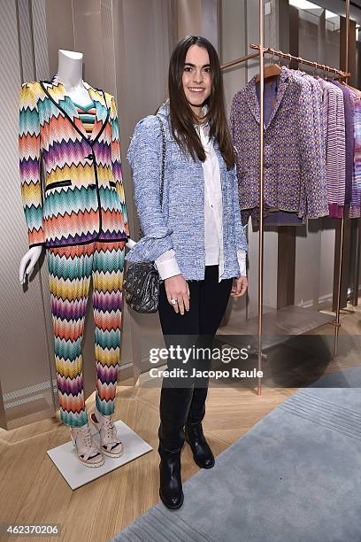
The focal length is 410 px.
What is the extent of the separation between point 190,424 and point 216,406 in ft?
1.75

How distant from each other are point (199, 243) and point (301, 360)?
71.0 inches

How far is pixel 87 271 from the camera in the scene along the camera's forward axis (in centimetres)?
159

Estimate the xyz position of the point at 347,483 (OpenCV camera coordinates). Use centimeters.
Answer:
(65, 82, 158)

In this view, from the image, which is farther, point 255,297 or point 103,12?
point 255,297

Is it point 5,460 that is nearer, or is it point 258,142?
point 5,460

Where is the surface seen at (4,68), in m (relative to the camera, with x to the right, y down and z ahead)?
(-0.76, -0.87, 1.76)

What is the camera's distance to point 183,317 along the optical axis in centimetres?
134

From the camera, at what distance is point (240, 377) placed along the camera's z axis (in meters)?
2.55

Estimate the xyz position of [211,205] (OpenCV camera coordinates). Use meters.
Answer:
(0.10, -0.22, 1.37)

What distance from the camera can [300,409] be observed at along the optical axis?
7.02ft

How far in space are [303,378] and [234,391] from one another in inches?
17.9

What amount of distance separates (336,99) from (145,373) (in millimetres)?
1993

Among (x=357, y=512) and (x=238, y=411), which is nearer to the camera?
(x=357, y=512)

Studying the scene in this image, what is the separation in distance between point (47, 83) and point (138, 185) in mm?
603

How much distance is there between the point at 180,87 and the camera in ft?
4.27

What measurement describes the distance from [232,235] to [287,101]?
3.87 ft

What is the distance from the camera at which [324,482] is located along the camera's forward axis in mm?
1594

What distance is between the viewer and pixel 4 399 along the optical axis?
199 centimetres

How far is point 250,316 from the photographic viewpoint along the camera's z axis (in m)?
3.10

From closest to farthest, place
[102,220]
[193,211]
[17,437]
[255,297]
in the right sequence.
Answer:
[193,211]
[102,220]
[17,437]
[255,297]

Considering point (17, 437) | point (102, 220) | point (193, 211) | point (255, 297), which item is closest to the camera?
point (193, 211)

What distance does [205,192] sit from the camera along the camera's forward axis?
4.46 feet
